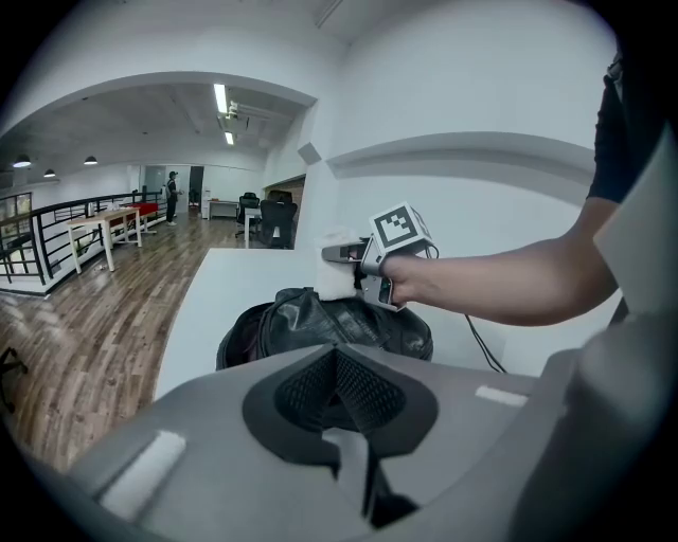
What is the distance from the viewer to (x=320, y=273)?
1.071 ft

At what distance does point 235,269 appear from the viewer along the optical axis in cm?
54.5

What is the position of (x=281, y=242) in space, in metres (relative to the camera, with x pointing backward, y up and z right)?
(-2.343, 0.361, -0.786)

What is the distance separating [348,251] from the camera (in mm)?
277

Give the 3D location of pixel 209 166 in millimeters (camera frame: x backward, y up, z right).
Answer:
(-4031, 3361, -4150)

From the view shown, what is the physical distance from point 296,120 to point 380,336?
396.1 cm

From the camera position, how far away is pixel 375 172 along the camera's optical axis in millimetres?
1078

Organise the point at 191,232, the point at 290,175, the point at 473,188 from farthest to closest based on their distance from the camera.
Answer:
the point at 191,232 > the point at 290,175 > the point at 473,188

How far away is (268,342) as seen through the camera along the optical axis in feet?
0.760

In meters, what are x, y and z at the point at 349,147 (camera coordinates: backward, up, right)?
(-1.075, 0.930, 0.124)

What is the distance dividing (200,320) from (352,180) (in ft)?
4.704

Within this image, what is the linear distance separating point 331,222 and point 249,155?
207.44 inches

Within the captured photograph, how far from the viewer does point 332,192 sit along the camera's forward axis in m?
1.545

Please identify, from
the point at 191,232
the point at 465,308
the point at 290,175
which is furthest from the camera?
the point at 191,232

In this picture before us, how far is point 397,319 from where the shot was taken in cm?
30.2

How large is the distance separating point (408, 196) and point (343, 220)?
0.672 meters

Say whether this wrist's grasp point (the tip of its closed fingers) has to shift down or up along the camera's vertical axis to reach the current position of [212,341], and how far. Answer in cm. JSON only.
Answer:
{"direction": "down", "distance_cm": 9.4}

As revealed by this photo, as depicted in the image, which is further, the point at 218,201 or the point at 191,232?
the point at 218,201

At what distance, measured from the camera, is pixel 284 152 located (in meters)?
3.038

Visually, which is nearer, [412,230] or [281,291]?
[412,230]

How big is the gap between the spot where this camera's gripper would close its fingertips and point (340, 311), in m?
0.195

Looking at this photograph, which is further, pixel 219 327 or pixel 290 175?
pixel 290 175

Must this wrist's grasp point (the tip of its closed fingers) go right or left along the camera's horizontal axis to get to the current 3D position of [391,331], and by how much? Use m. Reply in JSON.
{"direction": "right", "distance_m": 0.098}

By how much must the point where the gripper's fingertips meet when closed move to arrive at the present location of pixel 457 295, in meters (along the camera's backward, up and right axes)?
(-0.060, 0.017, 0.147)

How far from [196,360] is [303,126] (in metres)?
2.161

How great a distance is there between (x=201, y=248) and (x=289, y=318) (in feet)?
10.764

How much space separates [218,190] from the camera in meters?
4.485
